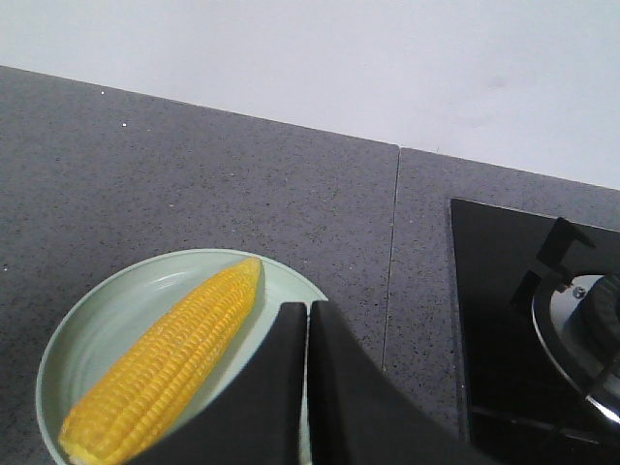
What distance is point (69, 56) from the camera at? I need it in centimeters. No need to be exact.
63 centimeters
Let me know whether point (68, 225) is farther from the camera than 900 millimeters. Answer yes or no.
No
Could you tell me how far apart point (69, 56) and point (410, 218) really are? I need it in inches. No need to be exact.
19 inches
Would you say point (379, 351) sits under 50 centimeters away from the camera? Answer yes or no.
Yes
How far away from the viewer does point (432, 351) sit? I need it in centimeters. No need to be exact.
37 centimeters
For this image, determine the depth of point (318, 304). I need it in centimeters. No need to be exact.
11 centimeters
